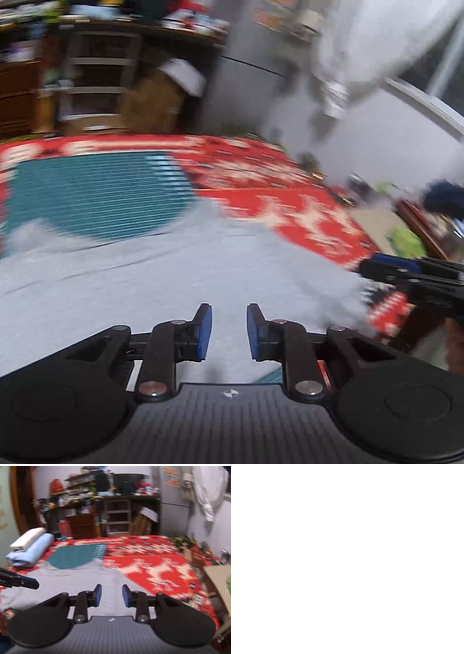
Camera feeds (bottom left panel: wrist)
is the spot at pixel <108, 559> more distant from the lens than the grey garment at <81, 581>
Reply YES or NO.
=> YES.
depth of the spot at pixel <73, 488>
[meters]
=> About 1.690 m.
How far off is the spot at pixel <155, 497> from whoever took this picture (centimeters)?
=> About 129.2 cm.
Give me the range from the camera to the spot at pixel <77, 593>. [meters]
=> About 0.285 m.
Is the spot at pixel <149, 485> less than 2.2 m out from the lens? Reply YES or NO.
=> YES.
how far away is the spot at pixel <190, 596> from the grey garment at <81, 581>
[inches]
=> About 13.1 in.
